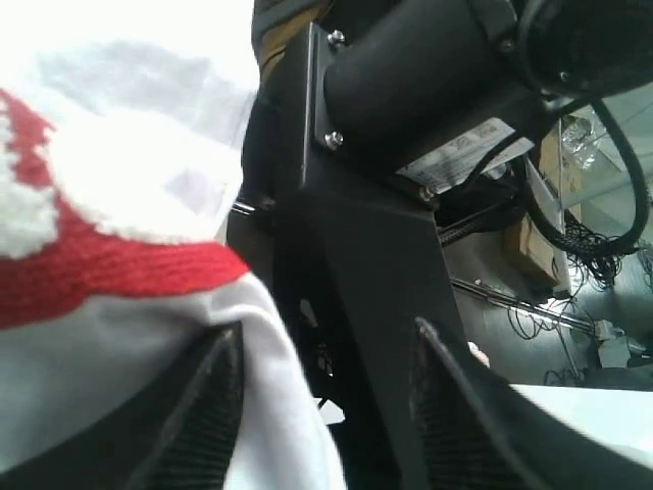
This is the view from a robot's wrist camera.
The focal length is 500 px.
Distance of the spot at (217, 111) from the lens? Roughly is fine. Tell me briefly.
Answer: Estimated at 223 mm.
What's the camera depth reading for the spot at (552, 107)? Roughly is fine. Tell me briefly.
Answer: I'd estimate 228 mm.
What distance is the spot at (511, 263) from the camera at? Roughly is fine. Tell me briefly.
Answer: I'd estimate 2176 mm.
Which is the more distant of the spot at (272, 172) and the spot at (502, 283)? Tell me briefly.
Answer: The spot at (502, 283) sits farther back.
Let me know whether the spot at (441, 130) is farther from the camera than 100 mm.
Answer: yes
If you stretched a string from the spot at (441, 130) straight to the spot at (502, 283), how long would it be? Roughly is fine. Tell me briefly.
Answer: Looks like 1976 mm.
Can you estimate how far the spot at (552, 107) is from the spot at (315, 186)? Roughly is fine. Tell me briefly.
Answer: Approximately 112 mm.
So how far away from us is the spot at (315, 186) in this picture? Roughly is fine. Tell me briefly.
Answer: Close to 229 mm.
